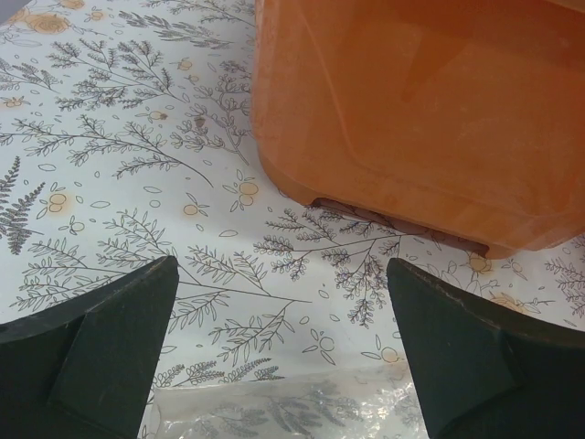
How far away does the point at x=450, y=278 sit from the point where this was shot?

23.8 cm

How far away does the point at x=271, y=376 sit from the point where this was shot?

18.3 cm

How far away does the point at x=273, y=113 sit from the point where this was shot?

19.9 cm

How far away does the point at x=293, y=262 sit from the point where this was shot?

22.2 cm

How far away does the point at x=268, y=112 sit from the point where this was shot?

20.3 cm

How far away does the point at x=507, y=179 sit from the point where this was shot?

18.1 cm

